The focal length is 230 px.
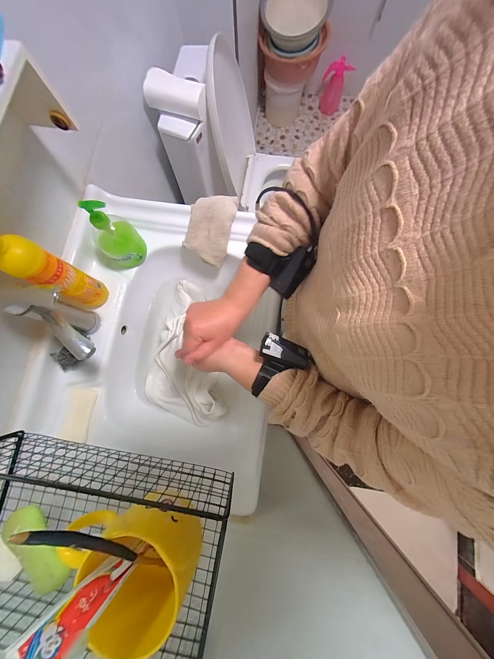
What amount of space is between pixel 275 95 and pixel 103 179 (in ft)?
4.45

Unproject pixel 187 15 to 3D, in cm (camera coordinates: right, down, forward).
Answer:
(-20.4, -107.5, 77.7)

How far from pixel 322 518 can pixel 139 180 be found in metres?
1.07

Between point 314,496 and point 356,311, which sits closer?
point 356,311

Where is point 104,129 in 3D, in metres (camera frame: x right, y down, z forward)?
(-0.387, -0.541, 0.615)

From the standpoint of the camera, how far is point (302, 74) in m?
1.29

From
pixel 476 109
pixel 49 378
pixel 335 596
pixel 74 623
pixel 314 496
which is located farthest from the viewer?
pixel 314 496

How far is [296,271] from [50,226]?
51.4cm

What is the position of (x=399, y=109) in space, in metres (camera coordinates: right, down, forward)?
(0.106, -0.153, 0.158)

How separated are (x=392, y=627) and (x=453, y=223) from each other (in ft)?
1.44

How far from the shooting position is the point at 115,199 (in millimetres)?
531

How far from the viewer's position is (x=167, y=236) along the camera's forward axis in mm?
557

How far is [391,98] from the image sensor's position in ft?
0.52

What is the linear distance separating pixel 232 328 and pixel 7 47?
0.44 meters

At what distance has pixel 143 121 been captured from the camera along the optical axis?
0.68 meters

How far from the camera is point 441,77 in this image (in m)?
0.14

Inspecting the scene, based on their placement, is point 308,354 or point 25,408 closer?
point 308,354

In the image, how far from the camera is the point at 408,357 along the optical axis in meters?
0.17

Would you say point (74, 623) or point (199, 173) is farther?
point (199, 173)

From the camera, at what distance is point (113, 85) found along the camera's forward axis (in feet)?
1.95

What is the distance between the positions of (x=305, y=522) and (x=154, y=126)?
3.653 ft

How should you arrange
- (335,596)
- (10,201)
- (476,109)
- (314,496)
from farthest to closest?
1. (314,496)
2. (10,201)
3. (335,596)
4. (476,109)

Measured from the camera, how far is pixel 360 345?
7.81 inches
